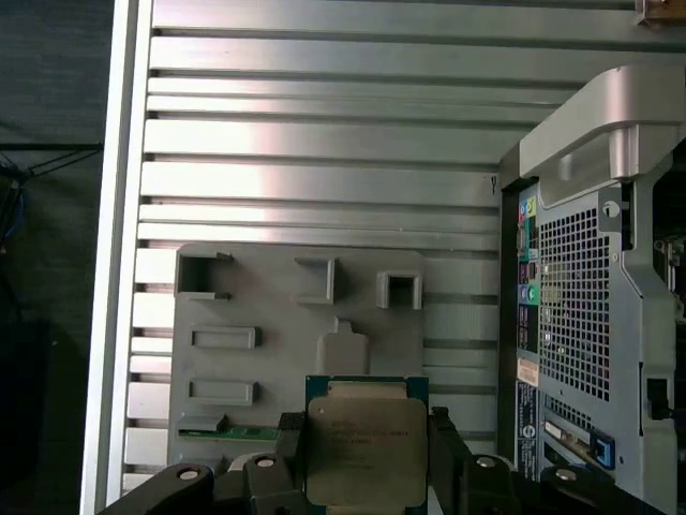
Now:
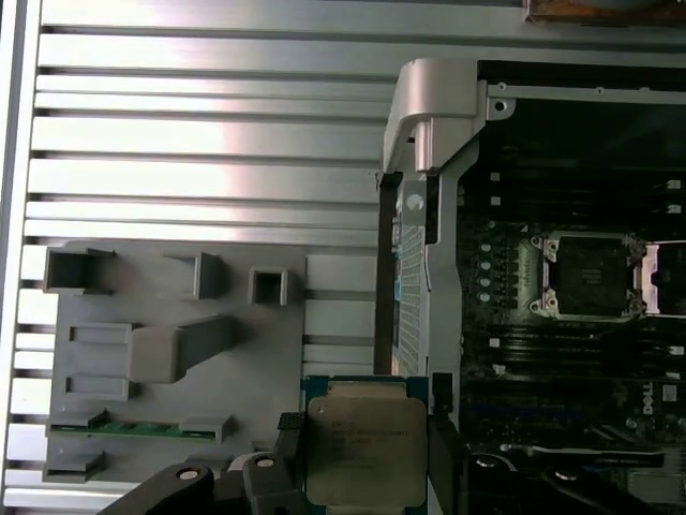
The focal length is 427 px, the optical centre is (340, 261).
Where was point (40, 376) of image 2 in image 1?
[155, 380]
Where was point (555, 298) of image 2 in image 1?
[679, 302]
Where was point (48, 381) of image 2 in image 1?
[166, 385]
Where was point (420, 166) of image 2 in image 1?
[618, 173]
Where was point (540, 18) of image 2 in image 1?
[655, 22]
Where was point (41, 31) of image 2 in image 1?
[152, 34]
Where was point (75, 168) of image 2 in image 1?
[188, 171]
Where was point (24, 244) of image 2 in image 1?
[137, 247]
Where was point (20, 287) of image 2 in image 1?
[135, 290]
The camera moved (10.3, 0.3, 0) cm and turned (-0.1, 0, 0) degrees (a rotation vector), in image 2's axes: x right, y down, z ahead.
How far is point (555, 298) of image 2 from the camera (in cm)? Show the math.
In image 1: (679, 302)
Lens distortion: small
Without the rotation = (679, 302) rotated by (0.1, 0, 0) degrees = (679, 301)
Parallax in x = 679 - 555 = 124 px
Pixels from centre = 679 - 340 = 339 px
Depth = (focal length * move right - pixels from centre * move ahead) / parallax = (427 * 10.3 - 339 * 0) / 124 = (4398.1 - 0) / 124 = 4398.1 / 124 = 35.5 cm
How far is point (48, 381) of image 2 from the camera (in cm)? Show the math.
In image 1: (166, 385)
Lens distortion: small
Without the rotation = (166, 385) rotated by (0.1, 0, 0) degrees = (166, 384)
Parallax in x = 166 - 48 = 118 px
Pixels from centre = 166 - 340 = -174 px
Depth = (focal length * move right - pixels from centre * move ahead) / parallax = (427 * 10.3 - (-174) * 0) / 118 = (4398.1 - 0) / 118 = 4398.1 / 118 = 37.3 cm
